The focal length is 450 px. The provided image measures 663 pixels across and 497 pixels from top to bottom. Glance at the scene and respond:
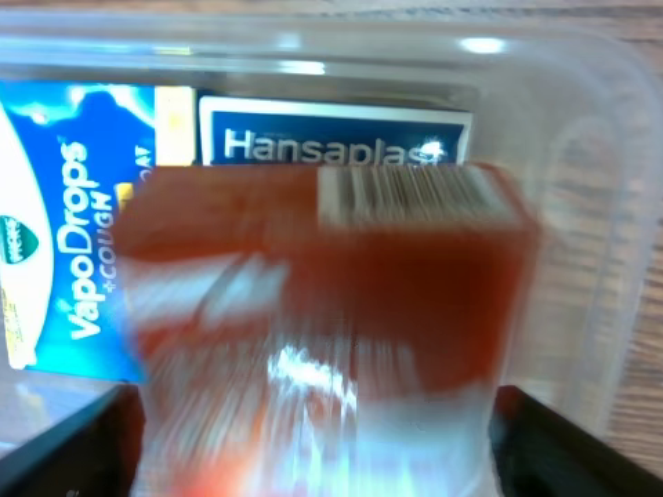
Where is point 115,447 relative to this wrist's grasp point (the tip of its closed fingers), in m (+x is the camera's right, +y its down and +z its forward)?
(-0.036, 0.003, -0.012)

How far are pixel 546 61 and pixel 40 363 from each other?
0.219 meters

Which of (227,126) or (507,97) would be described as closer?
(227,126)

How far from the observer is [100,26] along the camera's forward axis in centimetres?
16.7

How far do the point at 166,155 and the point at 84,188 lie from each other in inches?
1.29

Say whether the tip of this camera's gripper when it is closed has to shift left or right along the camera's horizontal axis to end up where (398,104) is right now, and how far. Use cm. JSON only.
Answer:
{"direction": "right", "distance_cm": 2.9}

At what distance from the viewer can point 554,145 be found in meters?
0.165

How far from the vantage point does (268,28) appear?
16.2cm

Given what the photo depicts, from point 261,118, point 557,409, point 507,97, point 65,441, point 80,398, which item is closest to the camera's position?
point 65,441

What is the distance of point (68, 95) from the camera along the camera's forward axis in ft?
0.464

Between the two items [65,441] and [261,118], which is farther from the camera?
[261,118]

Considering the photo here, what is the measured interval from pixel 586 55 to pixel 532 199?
0.051 metres

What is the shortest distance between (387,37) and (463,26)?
1.03 inches

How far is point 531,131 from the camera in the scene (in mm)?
164

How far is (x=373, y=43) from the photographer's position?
16.0 centimetres

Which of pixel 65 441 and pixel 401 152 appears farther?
pixel 401 152

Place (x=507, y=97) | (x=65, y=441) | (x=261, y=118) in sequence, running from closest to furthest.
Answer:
(x=65, y=441) → (x=261, y=118) → (x=507, y=97)

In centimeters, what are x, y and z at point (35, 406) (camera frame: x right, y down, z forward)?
(-15.4, 8.2, 22.5)

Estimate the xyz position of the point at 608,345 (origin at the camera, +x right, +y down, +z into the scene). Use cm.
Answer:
(11.2, 3.9, 18.5)

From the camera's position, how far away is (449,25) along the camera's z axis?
0.157m

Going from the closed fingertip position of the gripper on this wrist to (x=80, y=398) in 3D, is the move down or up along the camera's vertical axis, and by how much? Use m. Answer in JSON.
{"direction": "down", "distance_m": 0.042}

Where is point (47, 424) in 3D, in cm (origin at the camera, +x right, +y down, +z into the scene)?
(-14.9, 9.3, 22.7)

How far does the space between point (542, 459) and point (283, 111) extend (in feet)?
0.362

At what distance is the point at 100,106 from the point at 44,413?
0.173 meters

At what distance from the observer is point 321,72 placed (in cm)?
16.5

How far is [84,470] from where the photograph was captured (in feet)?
0.241

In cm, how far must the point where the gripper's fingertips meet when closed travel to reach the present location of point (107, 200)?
10.4
